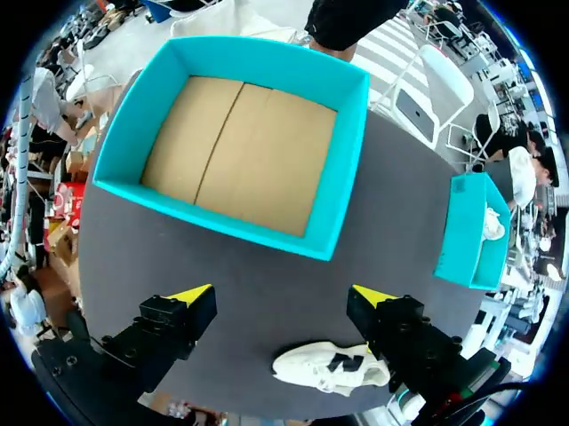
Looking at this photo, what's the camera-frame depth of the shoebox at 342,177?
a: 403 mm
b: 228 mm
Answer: b
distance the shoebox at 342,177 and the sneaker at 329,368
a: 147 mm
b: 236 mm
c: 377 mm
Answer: c
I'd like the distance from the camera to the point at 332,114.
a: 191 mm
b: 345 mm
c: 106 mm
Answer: b
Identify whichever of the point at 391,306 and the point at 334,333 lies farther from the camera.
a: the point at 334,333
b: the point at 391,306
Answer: a
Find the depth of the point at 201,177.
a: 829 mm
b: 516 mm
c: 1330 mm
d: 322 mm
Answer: d
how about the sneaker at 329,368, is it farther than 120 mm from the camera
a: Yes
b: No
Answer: a
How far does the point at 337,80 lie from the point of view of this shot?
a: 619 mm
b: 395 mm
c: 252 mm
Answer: c
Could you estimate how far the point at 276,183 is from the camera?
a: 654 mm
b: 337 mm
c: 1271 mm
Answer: b
